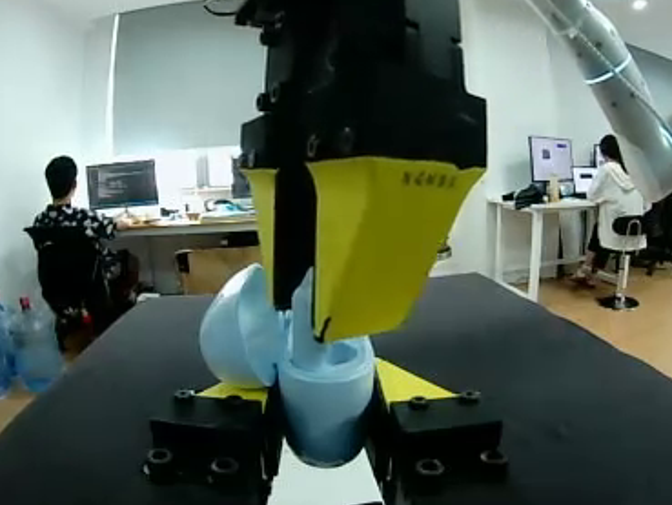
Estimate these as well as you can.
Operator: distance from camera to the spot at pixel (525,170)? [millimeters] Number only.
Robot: 2827
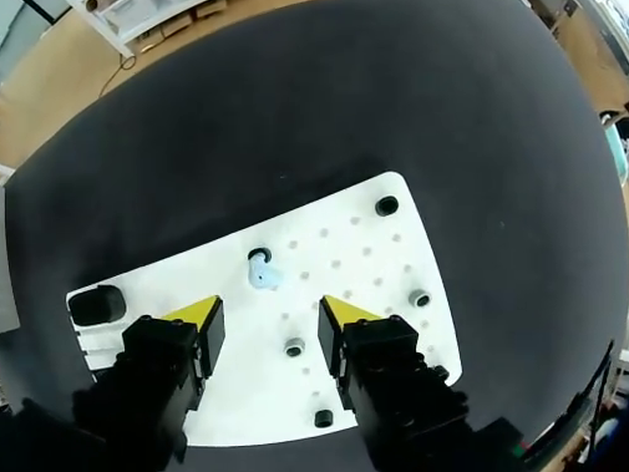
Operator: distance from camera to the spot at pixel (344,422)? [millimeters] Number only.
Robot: 151
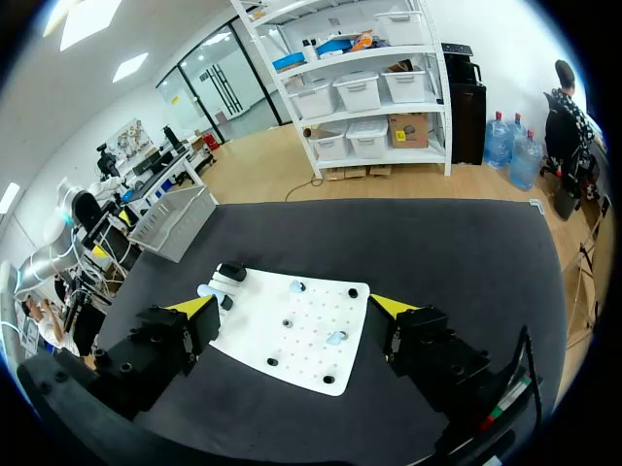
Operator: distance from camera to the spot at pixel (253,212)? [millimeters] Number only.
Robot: 502
